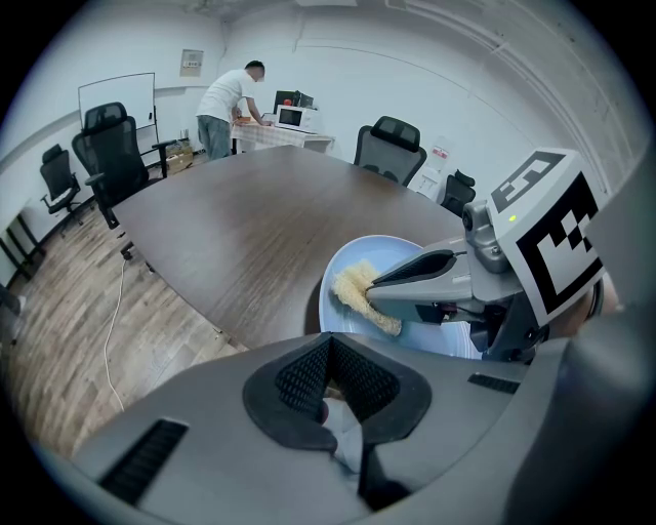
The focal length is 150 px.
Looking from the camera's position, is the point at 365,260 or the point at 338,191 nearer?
the point at 365,260

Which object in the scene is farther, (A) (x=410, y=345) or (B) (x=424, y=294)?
(A) (x=410, y=345)

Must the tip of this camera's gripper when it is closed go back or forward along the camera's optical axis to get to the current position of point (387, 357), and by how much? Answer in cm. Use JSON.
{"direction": "back", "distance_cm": 4.1}

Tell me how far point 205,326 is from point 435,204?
143.3cm

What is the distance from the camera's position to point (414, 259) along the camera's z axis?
6.00 inches

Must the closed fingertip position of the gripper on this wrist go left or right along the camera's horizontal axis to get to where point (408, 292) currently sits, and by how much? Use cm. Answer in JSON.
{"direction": "right", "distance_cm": 5.2}

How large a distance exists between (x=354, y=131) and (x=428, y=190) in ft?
4.783

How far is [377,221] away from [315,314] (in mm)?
252

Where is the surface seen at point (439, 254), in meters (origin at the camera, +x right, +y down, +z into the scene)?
(0.105, -0.005, 0.131)

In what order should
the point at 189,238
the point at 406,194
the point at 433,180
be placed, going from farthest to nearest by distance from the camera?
the point at 433,180
the point at 406,194
the point at 189,238

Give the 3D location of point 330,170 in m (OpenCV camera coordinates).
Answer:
(0.002, -0.314, 0.502)

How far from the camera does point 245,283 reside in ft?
0.526

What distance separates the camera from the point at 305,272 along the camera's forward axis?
7.61 inches

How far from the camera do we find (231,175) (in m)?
0.316

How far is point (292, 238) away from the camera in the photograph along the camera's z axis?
0.744 ft

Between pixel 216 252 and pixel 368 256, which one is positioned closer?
pixel 216 252

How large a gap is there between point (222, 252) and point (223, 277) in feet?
0.129

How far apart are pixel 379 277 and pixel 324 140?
101.55 inches

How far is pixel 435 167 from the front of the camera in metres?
1.895

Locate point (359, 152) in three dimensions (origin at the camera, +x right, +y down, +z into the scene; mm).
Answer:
(226, -837, 1054)

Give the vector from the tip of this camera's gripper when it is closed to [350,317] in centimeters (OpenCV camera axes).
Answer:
(1.4, 0.9, 5.1)

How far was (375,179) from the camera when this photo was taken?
1.889ft

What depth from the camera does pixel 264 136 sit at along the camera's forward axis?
1452 mm

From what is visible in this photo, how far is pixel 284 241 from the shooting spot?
218mm

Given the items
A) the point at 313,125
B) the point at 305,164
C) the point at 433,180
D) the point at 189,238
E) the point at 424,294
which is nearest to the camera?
the point at 424,294

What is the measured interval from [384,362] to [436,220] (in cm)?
55.5

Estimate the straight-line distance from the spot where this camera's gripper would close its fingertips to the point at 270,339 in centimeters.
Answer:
7.1
